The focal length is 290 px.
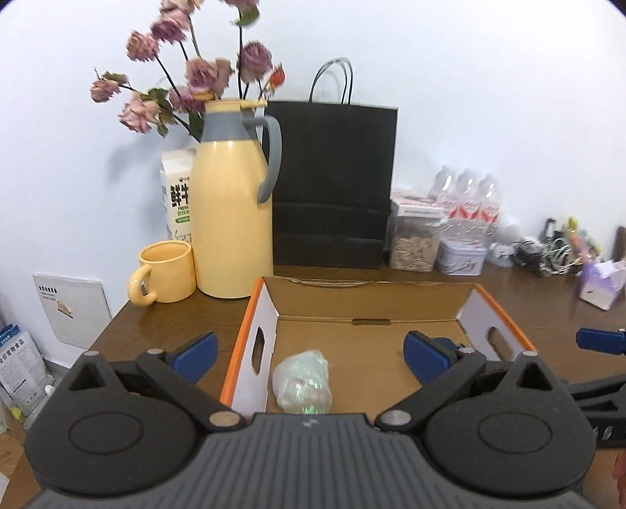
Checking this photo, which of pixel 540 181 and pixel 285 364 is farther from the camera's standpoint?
pixel 540 181

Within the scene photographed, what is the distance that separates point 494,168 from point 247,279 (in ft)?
2.121

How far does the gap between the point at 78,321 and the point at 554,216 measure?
1.664m

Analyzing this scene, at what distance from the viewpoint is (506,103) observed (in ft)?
1.765

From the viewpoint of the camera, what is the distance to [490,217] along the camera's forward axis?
2.011 feet

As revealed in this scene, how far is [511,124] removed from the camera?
22.07 inches

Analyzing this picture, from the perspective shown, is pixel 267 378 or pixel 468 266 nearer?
pixel 267 378

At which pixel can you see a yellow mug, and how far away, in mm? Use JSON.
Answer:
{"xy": [164, 272], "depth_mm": 419}

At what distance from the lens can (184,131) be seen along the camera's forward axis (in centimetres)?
58.9

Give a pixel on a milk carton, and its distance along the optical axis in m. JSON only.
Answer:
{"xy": [176, 192], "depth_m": 0.475}

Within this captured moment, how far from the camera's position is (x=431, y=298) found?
0.410m

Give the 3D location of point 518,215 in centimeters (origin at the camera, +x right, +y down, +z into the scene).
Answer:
(57.9, -13.1, 66.0)

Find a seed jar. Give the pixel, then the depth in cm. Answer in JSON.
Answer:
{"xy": [415, 239], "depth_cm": 56.4}

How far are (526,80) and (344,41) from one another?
0.500 metres

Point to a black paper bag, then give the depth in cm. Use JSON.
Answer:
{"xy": [333, 184], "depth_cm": 54.0}

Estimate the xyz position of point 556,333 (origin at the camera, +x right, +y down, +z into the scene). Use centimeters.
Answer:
(44.7, 13.1, 38.1)

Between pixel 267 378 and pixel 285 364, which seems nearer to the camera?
pixel 285 364

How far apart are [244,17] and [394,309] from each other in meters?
0.482

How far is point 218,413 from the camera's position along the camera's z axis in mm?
62

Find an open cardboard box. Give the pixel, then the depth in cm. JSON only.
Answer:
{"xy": [364, 302], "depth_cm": 41.1}

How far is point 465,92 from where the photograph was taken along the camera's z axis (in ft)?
1.769

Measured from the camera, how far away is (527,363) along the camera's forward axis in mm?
73

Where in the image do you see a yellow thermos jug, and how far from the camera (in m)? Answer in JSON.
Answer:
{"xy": [231, 204], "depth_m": 0.406}
